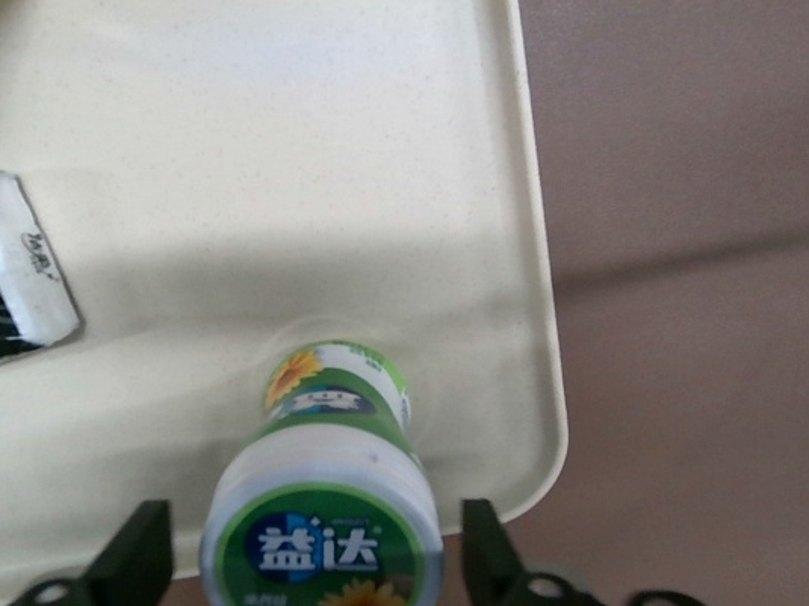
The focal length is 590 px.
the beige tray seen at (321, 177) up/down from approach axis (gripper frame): 0.092 m up
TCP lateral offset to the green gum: 0.002 m right
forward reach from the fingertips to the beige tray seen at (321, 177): 0.040 m
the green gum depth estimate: 0.121 m
